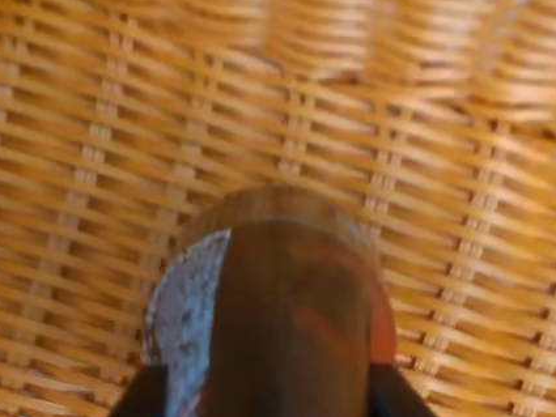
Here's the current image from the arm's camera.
Operator: What depth does the camera see the spot at pixel (500, 408) at?
Robot: 17.8 centimeters
Operator: Camera-to-spot at pixel (382, 1) range?
Robot: 16.2 centimeters
Operator: How far does the camera sit from the spot at pixel (114, 144)?
Robot: 18.0 centimeters
Operator: How far is the spot at pixel (276, 157) from me, looking through this camera?
Robot: 18.1 centimeters
Operator: What's the z-distance of the spot at pixel (54, 13) from the camera?
Robot: 18.5 centimeters
Operator: how far between the spot at pixel (54, 13) and the spot at pixel (276, 157)
Robot: 6.2 centimeters
Operator: distance from camera to the spot at pixel (419, 49)?
Robot: 17.1 centimeters
